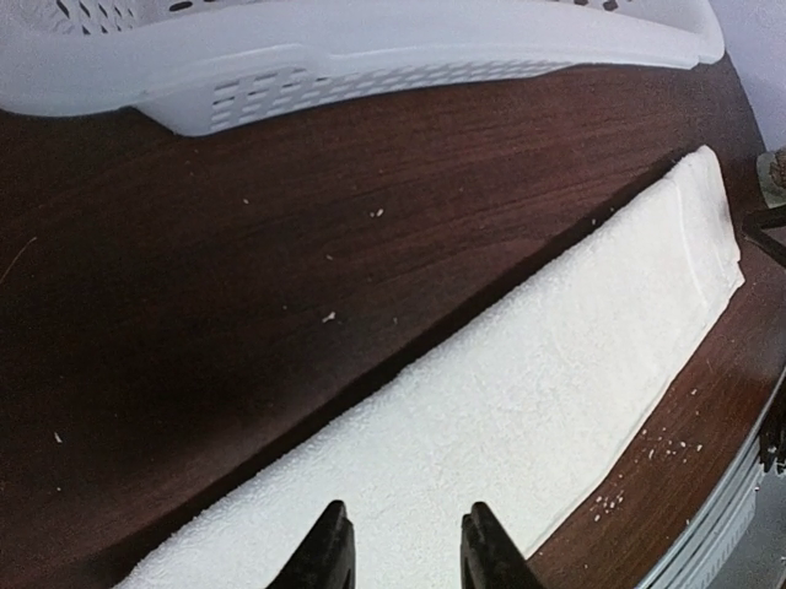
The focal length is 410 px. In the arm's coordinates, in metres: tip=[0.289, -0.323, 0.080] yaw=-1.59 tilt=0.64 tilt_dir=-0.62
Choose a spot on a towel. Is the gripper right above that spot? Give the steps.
Towel: pixel (517, 414)
Spot straight below the gripper: (343, 458)
Error right in the picture ≈ 0.085 m
Error up in the picture ≈ 0.012 m
Picture right, in the arm's axes = (cos(yaw), sin(yaw)) = (cos(-1.59), sin(-1.59)) = (-0.019, -1.000)
Picture up, in the arm's axes = (-sin(yaw), cos(yaw)) = (1.000, -0.019)
Move = error right × picture right + error up × picture up = 0.085 × (-0.019, -1.000) + 0.012 × (1.000, -0.019) = (0.010, -0.085) m
Target = tip + move = (0.289, -0.323) + (0.010, -0.085) = (0.299, -0.408) m
Length of the move = √(0.010² + (-0.085)²) = 0.086 m
Lined up (within 0.02 m)? 0.086 ≥ 0.02, so no
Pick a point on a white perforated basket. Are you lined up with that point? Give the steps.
White perforated basket: pixel (209, 66)
Spot straight below the gripper: (343, 458)
Error right in the picture ≈ -0.048 m
Error up in the picture ≈ 0.083 m
Picture right, in the arm's axes = (cos(yaw), sin(yaw)) = (cos(-1.59), sin(-1.59)) = (-0.019, -1.000)
Picture up, in the arm's axes = (-sin(yaw), cos(yaw)) = (1.000, -0.019)
Move = error right × picture right + error up × picture up = -0.048 × (-0.019, -1.000) + 0.083 × (1.000, -0.019) = (0.084, 0.046) m
Target = tip + move = (0.289, -0.323) + (0.084, 0.046) = (0.373, -0.277) m
Length of the move = √(0.084² + 0.046²) = 0.096 m
Lined up (within 0.02 m)? 0.096 ≥ 0.02, so no
